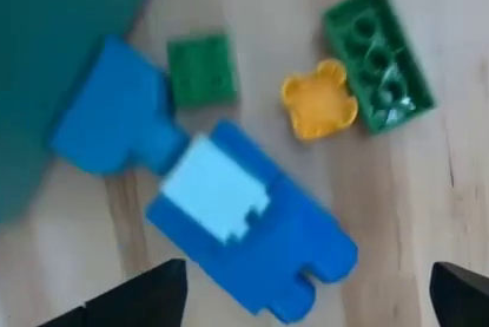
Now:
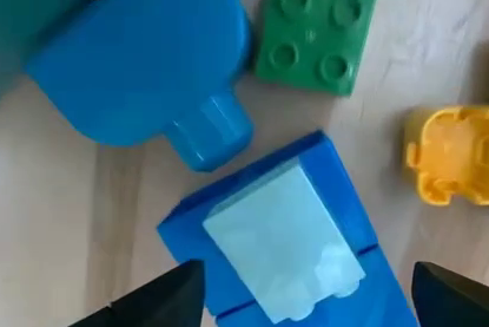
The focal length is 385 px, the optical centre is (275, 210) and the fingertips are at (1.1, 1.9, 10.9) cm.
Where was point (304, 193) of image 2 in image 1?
[212, 153]
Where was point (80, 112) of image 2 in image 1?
[83, 155]
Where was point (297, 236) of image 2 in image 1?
[219, 181]
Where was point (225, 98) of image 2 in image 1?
[161, 121]
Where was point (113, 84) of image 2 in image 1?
[95, 134]
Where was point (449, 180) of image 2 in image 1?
[324, 120]
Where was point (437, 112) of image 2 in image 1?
[288, 81]
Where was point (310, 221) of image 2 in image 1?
[225, 171]
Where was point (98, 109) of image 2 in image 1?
[92, 149]
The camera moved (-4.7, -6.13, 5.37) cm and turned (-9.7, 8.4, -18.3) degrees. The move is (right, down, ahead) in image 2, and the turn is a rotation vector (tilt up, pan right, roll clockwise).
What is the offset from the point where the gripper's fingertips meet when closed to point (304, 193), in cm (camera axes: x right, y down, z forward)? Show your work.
Match in image 1: (212, 153)
Lens distortion: small
Corrected for the turn = (212, 153) rotated by (9.7, -8.4, 18.3) degrees = (183, 54)
Shift in y = 54 - 193 = -139 px
Pixels from centre = 54 - 210 = -156 px
Depth = (focal length * move down - pixels from centre * move ahead) / shift = (385 * (-6.13) - (-156) * 5.37) / (-139) = (-2360.05 - (-837.72)) / (-139) = -1522.33 / (-139) = 11.0 cm
Right of the camera = (x - centre x) * depth / focal length = (304 - 275) * 11.0 / 385 = 0.8 cm
Down from the camera = (y - centre y) * depth / focal length = (193 - 210) * 11.0 / 385 = -0.5 cm
Offset = (right, down, depth) - fingertips = (0.8, -0.5, 11.0) - (1.1, 1.9, 10.9) = (-0.3, -2.4, 0.1) cm
Would the fingertips close on that exact spot? no
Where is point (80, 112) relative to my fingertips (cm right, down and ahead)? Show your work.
Match in image 1: (83, 155)
Lens distortion: small
Corrected for the turn = (83, 155) rotated by (9.7, -8.4, 18.3) degrees = (37, 2)
Shift in y = 2 - 112 = -110 px
Pixels from centre = 2 - 210 = -208 px
Depth = (focal length * move down - pixels from centre * move ahead) / shift = (385 * (-6.13) - (-208) * 5.37) / (-110) = (-2360.05 - (-1116.96)) / (-110) = -1243.09 / (-110) = 11.3 cm
Right of the camera = (x - centre x) * depth / focal length = (80 - 275) * 11.3 / 385 = -5.7 cm
Down from the camera = (y - centre y) * depth / focal length = (112 - 210) * 11.3 / 385 = -2.9 cm
Offset = (right, down, depth) - fingertips = (-5.7, -2.9, 11.3) - (1.1, 1.9, 10.9) = (-6.8, -4.8, 0.4) cm
Would the fingertips close on that exact spot? no
